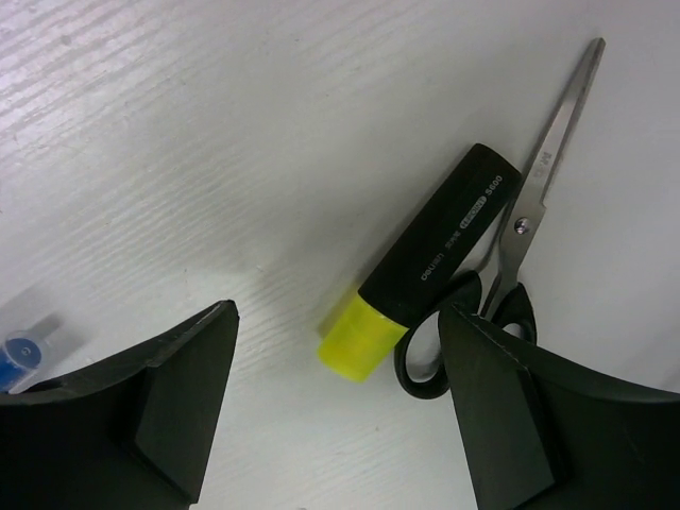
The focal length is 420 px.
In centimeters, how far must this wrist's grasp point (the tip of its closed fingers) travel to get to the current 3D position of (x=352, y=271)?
2.7

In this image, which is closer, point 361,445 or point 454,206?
point 454,206

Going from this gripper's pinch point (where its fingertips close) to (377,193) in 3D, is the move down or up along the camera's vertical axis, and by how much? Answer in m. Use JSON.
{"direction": "up", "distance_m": 0.044}

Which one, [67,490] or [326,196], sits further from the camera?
[326,196]

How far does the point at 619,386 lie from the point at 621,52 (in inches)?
5.42

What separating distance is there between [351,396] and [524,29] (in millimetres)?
165

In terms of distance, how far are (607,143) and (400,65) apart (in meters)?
0.091

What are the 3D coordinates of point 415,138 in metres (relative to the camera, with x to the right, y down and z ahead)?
(0.030, -0.043, 0.155)

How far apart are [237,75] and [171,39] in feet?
0.075

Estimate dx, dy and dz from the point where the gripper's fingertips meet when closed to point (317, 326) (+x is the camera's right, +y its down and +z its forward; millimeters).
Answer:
(-8, 11, 30)

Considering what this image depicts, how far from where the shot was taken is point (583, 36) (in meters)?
0.149

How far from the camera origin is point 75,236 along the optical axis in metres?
0.152

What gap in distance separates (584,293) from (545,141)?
0.250 feet

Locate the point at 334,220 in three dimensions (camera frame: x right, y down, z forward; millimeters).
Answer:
(-1, -13, 163)

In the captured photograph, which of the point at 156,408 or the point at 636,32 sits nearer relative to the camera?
the point at 156,408

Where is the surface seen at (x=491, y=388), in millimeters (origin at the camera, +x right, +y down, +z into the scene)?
(37, 32, 98)

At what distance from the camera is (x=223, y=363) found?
0.445 ft

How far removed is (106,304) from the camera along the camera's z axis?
0.163 metres

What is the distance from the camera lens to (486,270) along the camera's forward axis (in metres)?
0.176

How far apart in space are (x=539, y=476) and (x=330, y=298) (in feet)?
0.358

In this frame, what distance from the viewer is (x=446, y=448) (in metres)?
0.215

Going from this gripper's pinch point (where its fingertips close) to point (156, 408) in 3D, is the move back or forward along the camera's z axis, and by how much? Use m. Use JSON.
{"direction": "back", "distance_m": 0.062}

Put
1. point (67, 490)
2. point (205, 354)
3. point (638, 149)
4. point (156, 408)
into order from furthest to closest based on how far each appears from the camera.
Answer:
point (638, 149) > point (205, 354) > point (156, 408) > point (67, 490)

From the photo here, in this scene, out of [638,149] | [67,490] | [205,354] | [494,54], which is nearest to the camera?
[67,490]

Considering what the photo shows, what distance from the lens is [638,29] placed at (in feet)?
0.495

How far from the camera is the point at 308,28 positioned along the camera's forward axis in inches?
5.41

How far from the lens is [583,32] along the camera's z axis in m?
0.149
